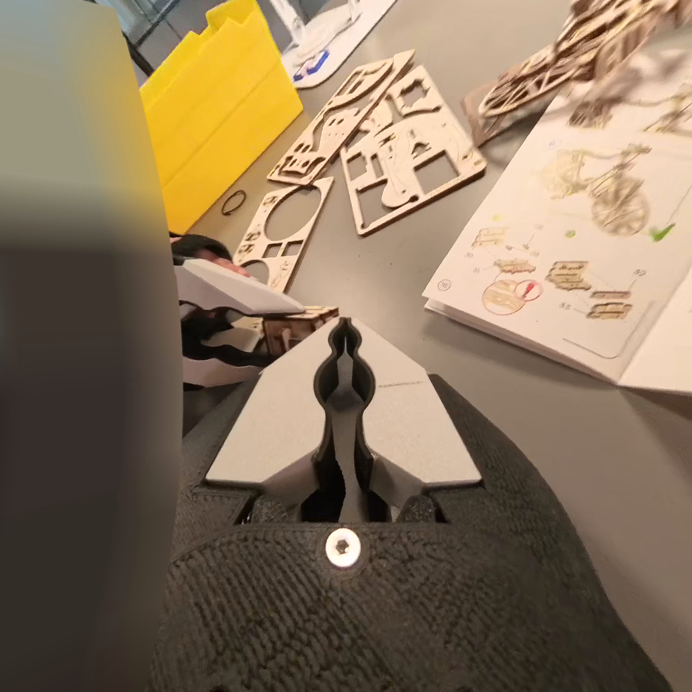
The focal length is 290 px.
> Of point [288, 340] and point [382, 656], which sits deeper in the scene?
Point [288, 340].
> Ranking point [412, 688] and point [409, 246] by distance from the camera, which comes out farther?
Point [409, 246].
> Point [535, 131] to point [409, 246], how far?
Around 0.086 m.
